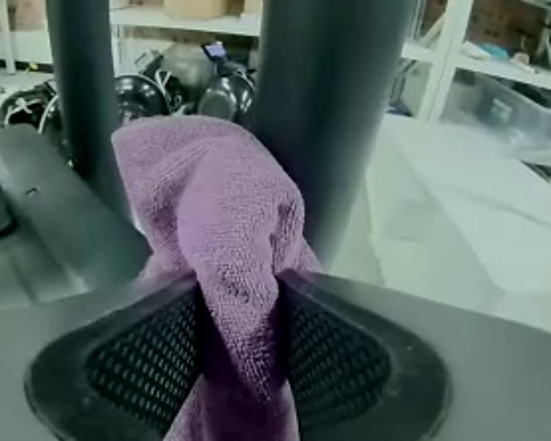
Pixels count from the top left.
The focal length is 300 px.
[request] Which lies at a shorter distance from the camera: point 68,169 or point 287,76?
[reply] Point 287,76 is the nearer one.
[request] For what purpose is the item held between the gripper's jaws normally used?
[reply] It is normally used for wiping, cleaning or drying surfaces.
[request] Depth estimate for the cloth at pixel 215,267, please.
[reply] Depth: 10.2 cm.
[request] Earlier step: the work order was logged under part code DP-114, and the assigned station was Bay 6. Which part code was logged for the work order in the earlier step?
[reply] DP-114
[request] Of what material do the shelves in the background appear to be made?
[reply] Possibly painted metal
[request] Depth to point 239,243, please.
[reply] The depth is 10.1 cm.
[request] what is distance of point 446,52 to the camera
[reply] Estimated at 111.7 cm.
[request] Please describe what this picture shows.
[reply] A gripper with dark, textured jaws holds a bunched purple cloth in front of two dark cylindrical posts, with white shelving and assorted equipment in the background.
